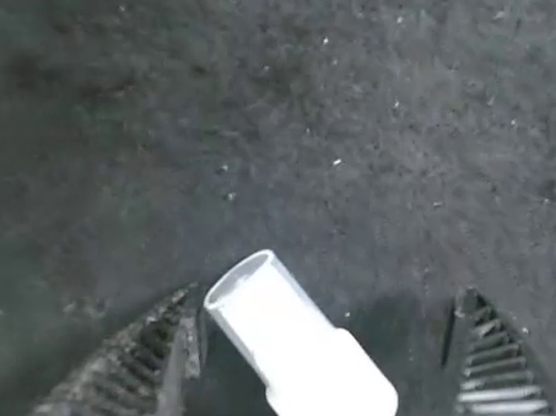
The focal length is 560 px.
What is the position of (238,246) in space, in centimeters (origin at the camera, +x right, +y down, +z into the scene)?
(-0.9, 0.9, 13.0)

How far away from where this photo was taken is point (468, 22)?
13.5 centimetres

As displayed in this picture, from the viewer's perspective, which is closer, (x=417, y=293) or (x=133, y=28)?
(x=133, y=28)

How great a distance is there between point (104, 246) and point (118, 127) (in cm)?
2.6

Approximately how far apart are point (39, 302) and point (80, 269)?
11mm

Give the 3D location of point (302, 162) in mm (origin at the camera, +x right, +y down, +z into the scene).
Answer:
(6, -11, 131)

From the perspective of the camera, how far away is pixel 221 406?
0.438 ft

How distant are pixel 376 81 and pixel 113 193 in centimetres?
6.6

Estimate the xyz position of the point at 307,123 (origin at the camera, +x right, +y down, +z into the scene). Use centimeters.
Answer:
(0.7, -2.0, 13.0)

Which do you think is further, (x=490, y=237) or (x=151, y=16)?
(x=490, y=237)

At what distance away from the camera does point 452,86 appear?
0.449 ft

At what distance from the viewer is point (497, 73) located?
139 millimetres

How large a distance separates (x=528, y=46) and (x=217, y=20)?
0.250 ft

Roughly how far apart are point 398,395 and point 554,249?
0.187ft

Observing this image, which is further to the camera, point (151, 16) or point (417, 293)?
point (417, 293)

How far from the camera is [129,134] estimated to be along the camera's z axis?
4.78 inches

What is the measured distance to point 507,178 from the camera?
144 mm

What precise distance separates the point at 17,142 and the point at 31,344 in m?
0.044

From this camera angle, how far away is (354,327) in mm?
140

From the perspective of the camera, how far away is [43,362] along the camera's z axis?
0.405ft

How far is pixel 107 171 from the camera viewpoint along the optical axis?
12.1cm
